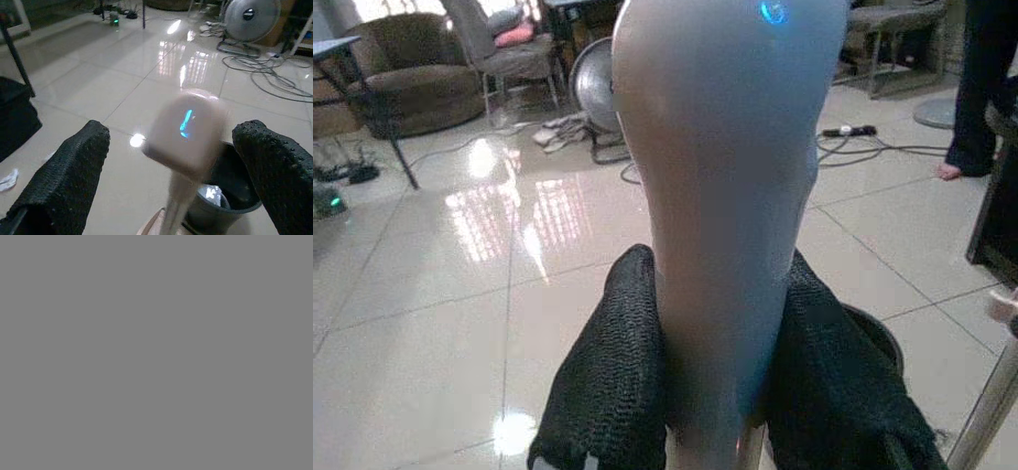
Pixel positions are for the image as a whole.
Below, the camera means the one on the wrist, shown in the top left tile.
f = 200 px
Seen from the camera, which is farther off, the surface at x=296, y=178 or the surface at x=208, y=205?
The surface at x=208, y=205
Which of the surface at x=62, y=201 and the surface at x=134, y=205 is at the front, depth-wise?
The surface at x=62, y=201
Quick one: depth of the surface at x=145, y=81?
Approx. 1356 mm
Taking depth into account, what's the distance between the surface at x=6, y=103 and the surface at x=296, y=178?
Approx. 1039 mm
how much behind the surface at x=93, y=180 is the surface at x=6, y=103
Approx. 758 mm
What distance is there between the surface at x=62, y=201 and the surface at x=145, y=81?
Approx. 1324 mm
